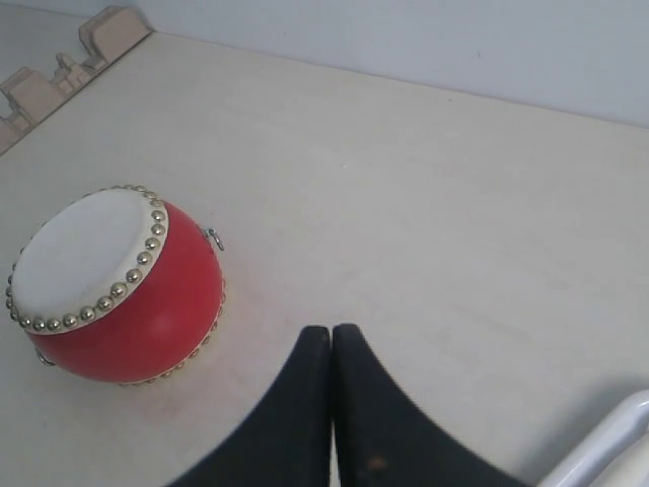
Looking through the camera, pixel x=621, y=230 is about 339 millimeters away.
The photo places pixel x=158, y=199 at a depth of 368 millimeters.
Pixel x=609, y=426 is at a depth of 268 millimeters.
The Euclidean distance from pixel x=609, y=426 to pixel x=621, y=230 measures 134 millimeters.
Pixel x=387, y=365 is at a depth of 330 millimeters.
The camera sees pixel x=21, y=79 at a depth of 730 millimeters.
